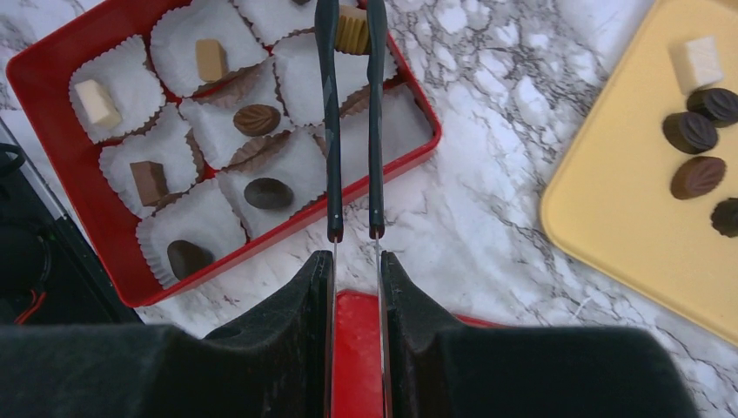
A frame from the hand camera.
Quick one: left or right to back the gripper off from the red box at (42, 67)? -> right
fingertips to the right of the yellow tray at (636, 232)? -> no
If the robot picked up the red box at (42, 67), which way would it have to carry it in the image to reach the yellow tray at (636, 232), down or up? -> down
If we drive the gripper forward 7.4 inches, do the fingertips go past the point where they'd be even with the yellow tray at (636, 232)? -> yes
